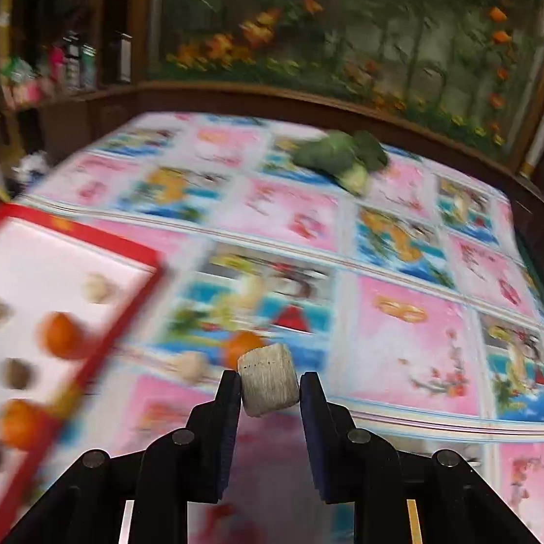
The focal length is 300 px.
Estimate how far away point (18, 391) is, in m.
0.153
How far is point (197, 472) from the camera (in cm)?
7.0
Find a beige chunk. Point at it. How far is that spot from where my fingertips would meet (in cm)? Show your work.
Where the fingertips would meet: pixel (269, 383), depth ≈ 12.9 cm
Beige chunk: pixel (269, 380), depth ≈ 12.2 cm
Ahead = object depth - fingertip depth = 12.2 - 12.9 = -0.7 cm
Right of the fingertips ≈ 0.0 cm
Down from the fingertips ≈ -0.4 cm
Distance = √(ahead² + right² + down²) = √((-0.7)² + 0.0² + (-0.4)²) = 0.8 cm
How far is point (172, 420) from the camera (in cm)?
17.1
